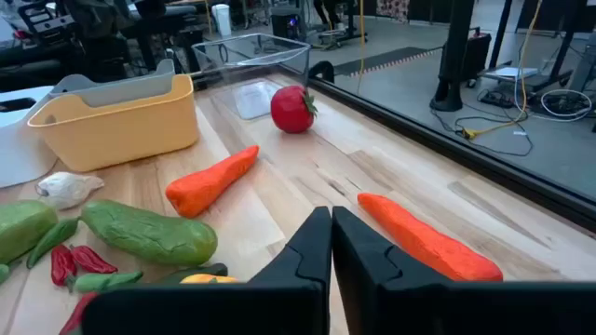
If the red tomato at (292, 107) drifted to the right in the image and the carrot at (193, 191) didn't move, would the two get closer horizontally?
no
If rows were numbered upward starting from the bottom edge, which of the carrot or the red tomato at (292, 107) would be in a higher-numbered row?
the red tomato
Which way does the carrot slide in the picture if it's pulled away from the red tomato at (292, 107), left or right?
left
